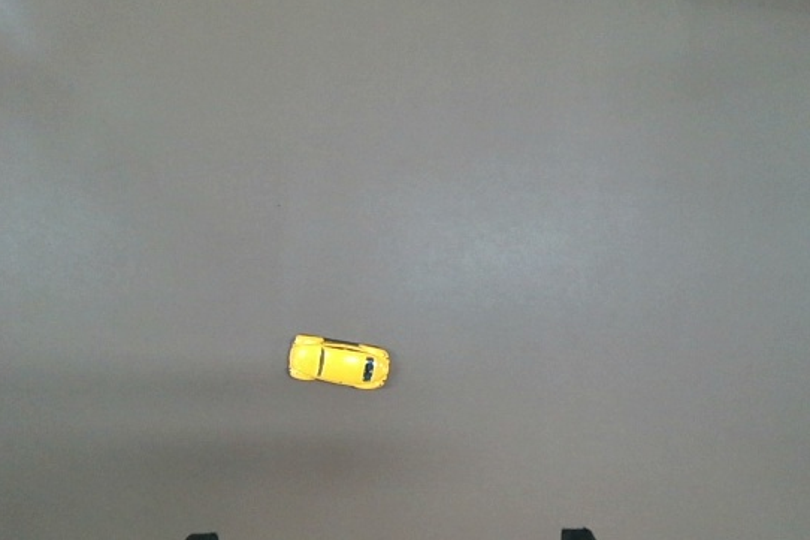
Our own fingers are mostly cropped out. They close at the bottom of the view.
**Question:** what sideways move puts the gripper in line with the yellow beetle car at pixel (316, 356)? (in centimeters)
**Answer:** Left by 10.3cm.

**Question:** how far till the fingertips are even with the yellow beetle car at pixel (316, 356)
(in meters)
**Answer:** 0.433m.

